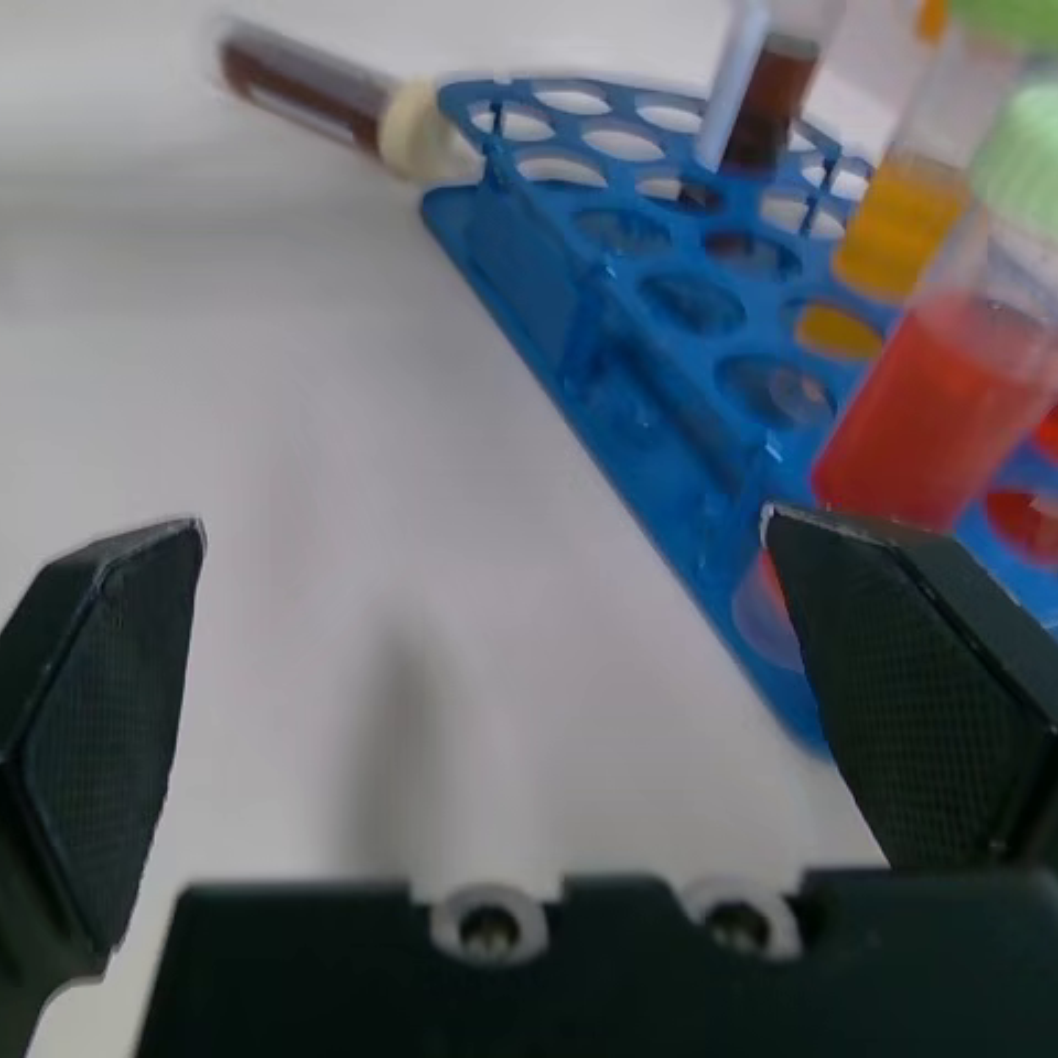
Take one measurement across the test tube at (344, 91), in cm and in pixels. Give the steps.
True size ≈ 2.9 cm
Endpoints: (323, 135), (358, 64)
Size in pixels = √((358 − 323)² + (135 − 64)²) = 79 px
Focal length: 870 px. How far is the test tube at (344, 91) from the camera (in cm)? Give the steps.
Distance = focal length × true size ÷ size in pixels = 870 × 2.9 ÷ 79 = 31.9 cm
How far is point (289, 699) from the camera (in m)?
0.172
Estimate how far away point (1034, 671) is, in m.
0.063
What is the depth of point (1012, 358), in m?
0.134
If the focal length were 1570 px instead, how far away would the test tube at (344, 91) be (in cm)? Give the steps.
Distance = focal length × true size ÷ size in pixels = 1570 × 2.9 ÷ 79 = 57.6 cm
